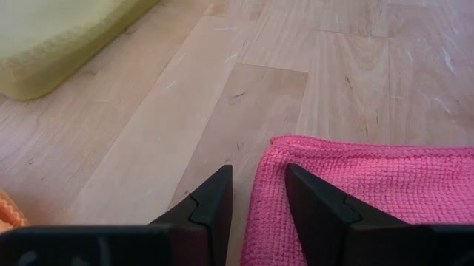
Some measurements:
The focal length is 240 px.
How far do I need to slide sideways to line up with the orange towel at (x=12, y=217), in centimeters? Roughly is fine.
10 cm left

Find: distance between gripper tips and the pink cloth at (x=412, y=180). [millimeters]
62 mm

